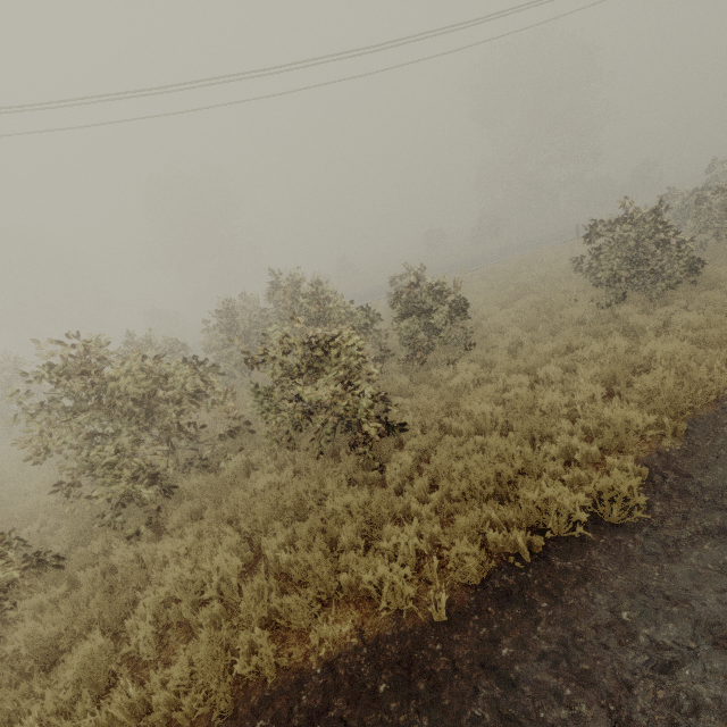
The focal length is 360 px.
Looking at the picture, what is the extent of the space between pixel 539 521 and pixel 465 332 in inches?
260

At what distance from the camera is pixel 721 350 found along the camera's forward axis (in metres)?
7.05

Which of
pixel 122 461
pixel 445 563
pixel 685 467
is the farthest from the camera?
pixel 122 461

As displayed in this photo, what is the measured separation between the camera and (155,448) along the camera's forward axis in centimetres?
687

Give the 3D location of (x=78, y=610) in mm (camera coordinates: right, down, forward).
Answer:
(-3935, 3417, 5027)

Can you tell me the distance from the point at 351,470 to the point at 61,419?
484 centimetres

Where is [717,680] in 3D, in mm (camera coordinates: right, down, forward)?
(2905, 2607, 2984)

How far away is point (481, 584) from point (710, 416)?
15.6 feet

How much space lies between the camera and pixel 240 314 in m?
13.0

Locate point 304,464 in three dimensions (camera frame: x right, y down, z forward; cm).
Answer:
(-116, 200, 722)

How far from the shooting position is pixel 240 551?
562cm

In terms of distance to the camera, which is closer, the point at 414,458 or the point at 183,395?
the point at 414,458

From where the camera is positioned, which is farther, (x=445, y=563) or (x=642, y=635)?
(x=445, y=563)

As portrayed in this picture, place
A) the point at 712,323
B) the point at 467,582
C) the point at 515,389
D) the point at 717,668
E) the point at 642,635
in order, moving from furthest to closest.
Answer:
the point at 712,323 > the point at 515,389 > the point at 467,582 > the point at 642,635 > the point at 717,668

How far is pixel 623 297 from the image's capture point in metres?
9.88

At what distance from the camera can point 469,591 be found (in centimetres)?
420

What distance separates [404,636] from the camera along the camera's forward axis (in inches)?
155

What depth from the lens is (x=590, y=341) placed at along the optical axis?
8594 mm

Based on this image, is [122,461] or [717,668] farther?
[122,461]

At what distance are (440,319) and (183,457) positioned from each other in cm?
752

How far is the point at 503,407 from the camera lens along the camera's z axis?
23.8 feet
